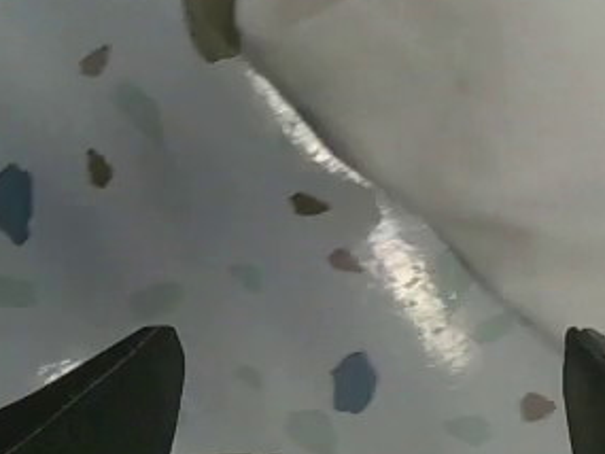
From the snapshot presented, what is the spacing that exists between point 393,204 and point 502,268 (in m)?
0.03

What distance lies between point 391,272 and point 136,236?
0.06 meters

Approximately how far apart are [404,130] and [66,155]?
7.1cm

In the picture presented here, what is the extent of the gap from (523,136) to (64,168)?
0.10 metres

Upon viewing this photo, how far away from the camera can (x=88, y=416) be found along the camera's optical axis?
110 millimetres

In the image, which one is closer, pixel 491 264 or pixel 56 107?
pixel 56 107

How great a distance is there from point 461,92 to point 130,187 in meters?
0.07

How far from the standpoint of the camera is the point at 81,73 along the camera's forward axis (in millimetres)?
170

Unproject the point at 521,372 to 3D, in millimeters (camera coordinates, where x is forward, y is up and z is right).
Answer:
(212, -38, 57)

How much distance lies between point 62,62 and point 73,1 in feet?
0.04

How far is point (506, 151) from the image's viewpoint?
0.19 m

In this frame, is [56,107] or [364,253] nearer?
[56,107]

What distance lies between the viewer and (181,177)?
0.588ft

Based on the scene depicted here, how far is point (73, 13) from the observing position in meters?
0.17

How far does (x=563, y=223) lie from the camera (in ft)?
0.66

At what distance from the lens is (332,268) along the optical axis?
19.2 centimetres

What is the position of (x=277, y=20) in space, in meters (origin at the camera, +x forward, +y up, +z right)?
(0.173, 0.043, -0.005)

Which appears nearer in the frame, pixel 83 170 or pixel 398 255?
pixel 83 170

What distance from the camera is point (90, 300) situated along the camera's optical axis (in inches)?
7.13

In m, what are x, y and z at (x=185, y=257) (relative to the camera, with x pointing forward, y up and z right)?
(0.184, -0.007, -0.025)

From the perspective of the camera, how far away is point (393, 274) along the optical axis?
0.645 ft
